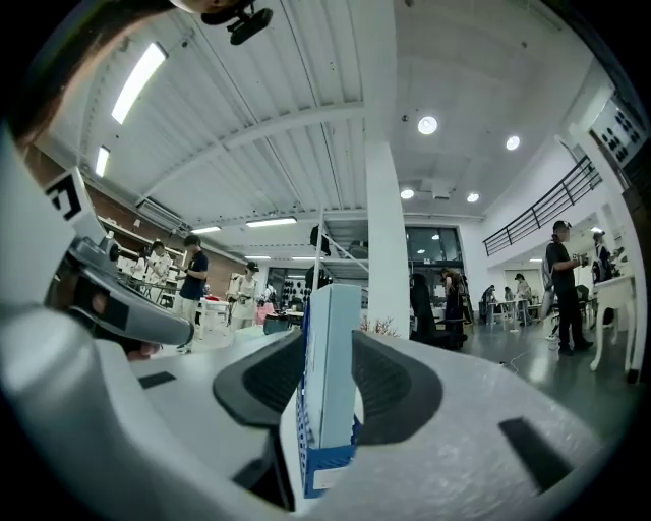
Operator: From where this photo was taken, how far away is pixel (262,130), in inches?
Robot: about 53.3 in
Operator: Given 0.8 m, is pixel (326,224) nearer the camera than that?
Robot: no
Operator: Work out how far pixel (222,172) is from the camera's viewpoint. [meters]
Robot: about 2.157 m
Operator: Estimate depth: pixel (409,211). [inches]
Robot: about 235.5 in
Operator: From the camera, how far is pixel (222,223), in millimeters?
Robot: about 3771 mm
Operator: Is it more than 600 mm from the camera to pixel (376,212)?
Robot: yes
